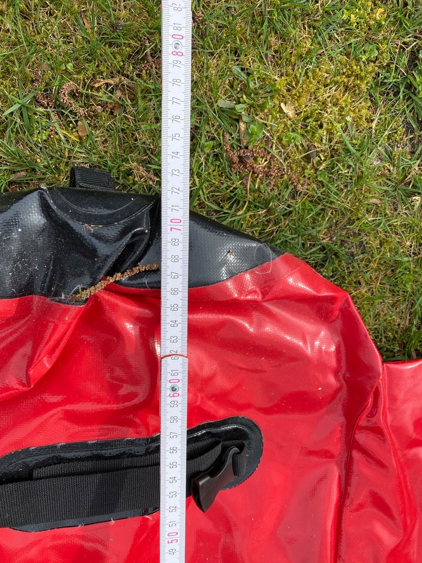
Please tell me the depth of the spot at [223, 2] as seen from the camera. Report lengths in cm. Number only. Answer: 44.6
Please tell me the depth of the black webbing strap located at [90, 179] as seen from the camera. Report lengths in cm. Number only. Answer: 36.4
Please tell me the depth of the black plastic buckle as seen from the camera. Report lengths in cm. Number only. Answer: 33.8
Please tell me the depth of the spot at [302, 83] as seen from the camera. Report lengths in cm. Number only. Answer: 46.1
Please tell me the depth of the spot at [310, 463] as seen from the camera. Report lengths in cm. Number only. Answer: 37.6
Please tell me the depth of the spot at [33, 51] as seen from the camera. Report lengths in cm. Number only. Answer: 43.4
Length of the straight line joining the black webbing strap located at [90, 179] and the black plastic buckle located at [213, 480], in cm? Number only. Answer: 20.2
